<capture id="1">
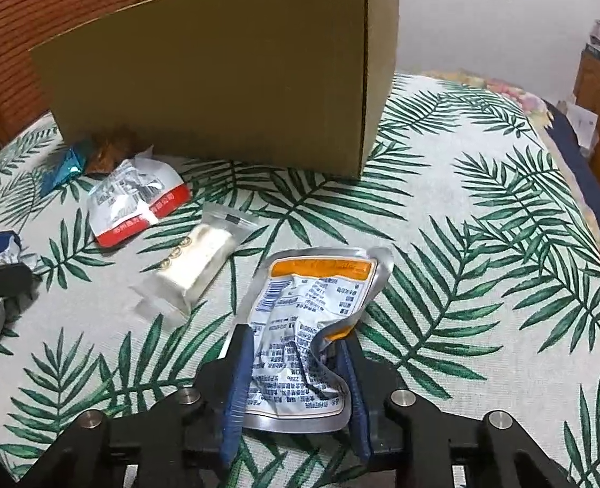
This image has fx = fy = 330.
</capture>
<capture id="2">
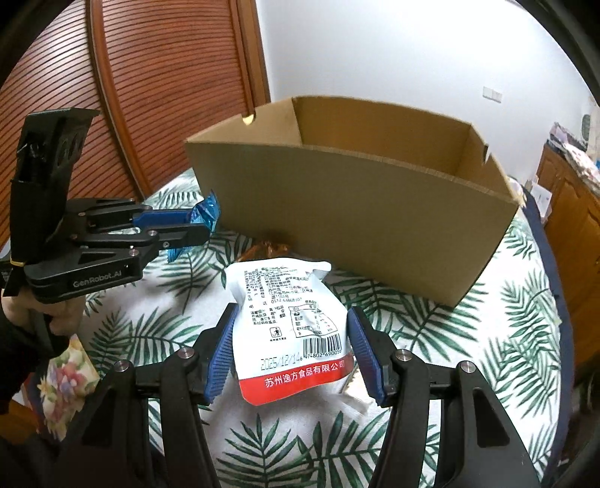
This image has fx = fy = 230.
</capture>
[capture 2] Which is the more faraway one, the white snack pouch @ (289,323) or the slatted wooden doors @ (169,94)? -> slatted wooden doors
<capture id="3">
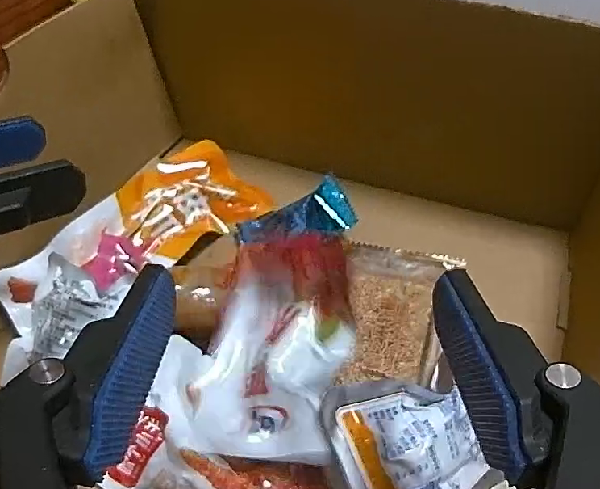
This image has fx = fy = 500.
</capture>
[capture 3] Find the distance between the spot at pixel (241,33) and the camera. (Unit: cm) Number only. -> 26.6
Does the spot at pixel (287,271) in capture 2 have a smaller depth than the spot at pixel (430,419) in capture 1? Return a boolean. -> false
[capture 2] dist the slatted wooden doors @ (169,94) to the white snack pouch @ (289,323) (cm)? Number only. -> 93.9
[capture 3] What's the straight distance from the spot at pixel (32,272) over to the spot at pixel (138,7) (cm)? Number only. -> 18.0
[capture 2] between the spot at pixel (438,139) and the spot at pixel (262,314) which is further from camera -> spot at pixel (438,139)
